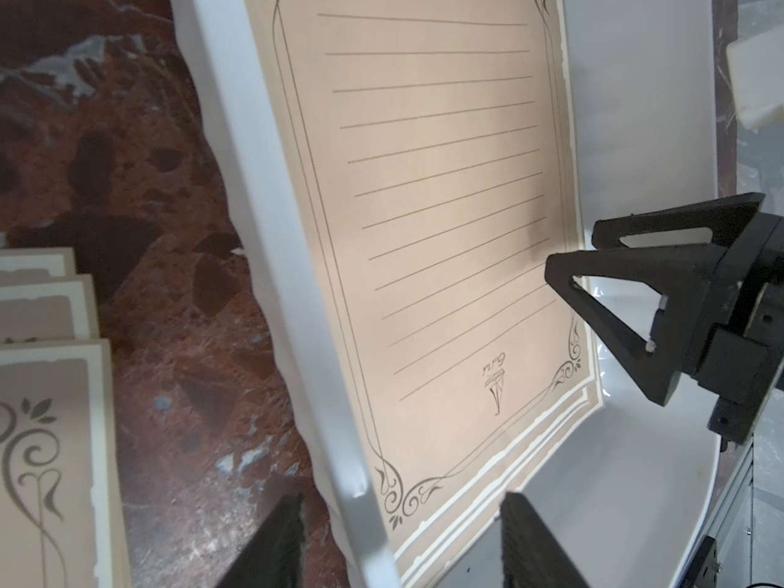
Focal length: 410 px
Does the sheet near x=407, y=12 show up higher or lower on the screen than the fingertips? The sheet near x=407, y=12 is higher in the picture.
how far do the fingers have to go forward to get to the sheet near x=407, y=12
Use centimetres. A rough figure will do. It's 14cm.
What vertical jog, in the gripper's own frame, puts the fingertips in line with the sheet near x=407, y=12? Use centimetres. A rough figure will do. It's 10cm up.
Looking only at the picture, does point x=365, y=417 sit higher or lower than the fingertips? Point x=365, y=417 is higher in the picture.
